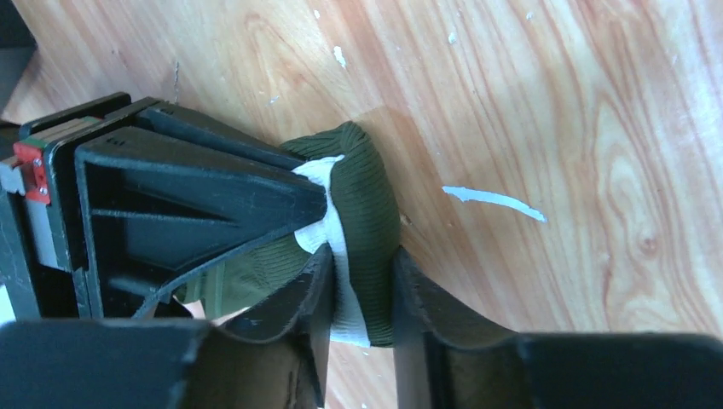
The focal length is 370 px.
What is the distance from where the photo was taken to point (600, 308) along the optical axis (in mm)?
118

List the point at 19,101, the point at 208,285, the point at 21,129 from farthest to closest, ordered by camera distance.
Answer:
the point at 19,101 → the point at 208,285 → the point at 21,129

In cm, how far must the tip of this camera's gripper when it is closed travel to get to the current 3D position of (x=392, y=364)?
7.5

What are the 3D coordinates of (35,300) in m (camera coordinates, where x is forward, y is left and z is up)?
(0.132, 0.120, -0.033)

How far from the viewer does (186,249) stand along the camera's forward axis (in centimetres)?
14.2

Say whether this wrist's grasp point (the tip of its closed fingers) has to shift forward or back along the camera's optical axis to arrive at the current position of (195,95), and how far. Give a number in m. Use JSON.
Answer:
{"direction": "forward", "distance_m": 0.028}

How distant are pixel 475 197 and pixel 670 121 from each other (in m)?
0.055

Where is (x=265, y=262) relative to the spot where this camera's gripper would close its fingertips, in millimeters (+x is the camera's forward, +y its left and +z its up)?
(25, 47, -9)

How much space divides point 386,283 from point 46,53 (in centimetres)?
27.1

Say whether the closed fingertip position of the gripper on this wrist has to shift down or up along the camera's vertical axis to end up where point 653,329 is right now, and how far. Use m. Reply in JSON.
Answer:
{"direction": "down", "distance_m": 0.020}

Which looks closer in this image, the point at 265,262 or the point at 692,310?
the point at 692,310

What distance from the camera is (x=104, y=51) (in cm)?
20.2

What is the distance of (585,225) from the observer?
0.110 metres

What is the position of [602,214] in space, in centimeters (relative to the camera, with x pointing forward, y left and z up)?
(10.6, -6.8, -0.2)

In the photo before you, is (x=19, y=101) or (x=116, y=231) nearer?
(x=116, y=231)

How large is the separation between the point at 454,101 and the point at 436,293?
0.059 m

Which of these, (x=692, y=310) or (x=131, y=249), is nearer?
(x=692, y=310)

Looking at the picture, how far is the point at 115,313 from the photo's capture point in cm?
14.6

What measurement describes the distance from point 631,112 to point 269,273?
0.151m

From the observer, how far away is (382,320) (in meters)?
0.137

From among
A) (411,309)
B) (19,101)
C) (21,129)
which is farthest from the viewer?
(19,101)

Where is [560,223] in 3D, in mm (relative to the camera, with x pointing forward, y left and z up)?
(113, -59, -5)

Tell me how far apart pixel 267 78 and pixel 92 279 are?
10.1cm

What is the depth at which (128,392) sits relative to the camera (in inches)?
1.19

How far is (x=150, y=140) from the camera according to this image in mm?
125

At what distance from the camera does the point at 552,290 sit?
0.407 feet

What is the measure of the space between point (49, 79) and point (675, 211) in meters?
0.351
